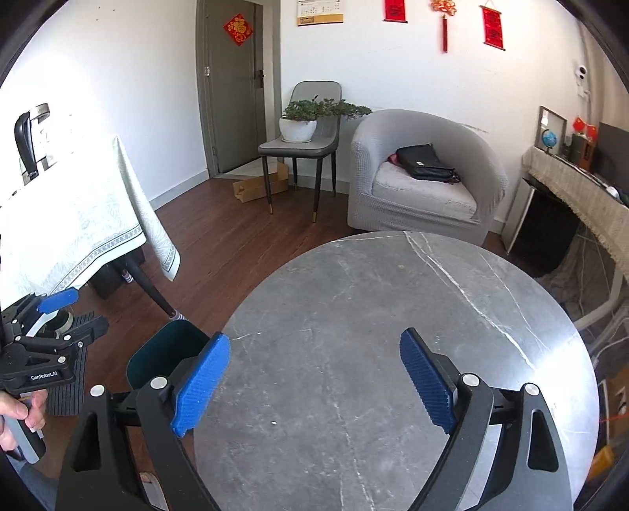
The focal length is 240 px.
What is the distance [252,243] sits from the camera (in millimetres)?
1243

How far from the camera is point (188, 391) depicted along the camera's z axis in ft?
0.23

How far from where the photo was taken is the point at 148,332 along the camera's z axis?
78.6 centimetres

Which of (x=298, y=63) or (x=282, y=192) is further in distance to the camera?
(x=282, y=192)

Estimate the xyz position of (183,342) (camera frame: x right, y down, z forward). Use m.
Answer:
(-0.343, 0.206, 0.546)

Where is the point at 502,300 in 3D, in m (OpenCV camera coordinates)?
(0.248, 0.046, 0.244)

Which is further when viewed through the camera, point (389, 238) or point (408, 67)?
point (408, 67)

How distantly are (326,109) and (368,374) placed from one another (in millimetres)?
1372

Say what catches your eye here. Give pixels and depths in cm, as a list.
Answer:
- bin (165, 354): 50.5 cm

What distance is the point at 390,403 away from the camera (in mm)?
166

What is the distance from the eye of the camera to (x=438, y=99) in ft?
3.45

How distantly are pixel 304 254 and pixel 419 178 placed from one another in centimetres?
94.7

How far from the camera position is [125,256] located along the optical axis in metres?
0.56

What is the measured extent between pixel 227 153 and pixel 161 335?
86.49 inches

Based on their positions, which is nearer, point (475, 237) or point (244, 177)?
point (475, 237)

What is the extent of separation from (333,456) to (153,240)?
2.016ft

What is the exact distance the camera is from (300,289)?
0.27m

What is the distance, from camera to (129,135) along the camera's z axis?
1.21 metres
